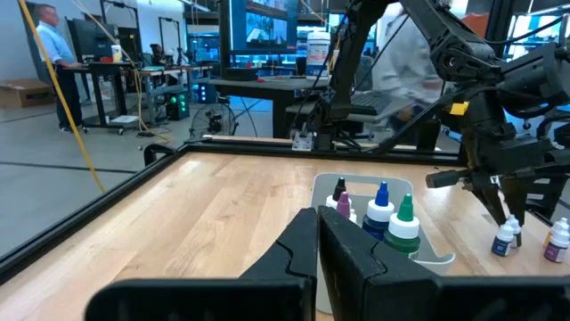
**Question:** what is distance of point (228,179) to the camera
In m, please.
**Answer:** It's roughly 0.607 m from the lens.

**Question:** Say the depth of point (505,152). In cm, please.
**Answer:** 35.5 cm.

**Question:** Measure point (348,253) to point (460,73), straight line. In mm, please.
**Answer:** Just about 434 mm.

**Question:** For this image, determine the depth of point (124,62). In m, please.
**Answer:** Looks like 3.509 m.

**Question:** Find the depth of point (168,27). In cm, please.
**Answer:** Close to 453.2 cm.

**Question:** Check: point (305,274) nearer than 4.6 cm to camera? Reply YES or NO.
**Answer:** NO

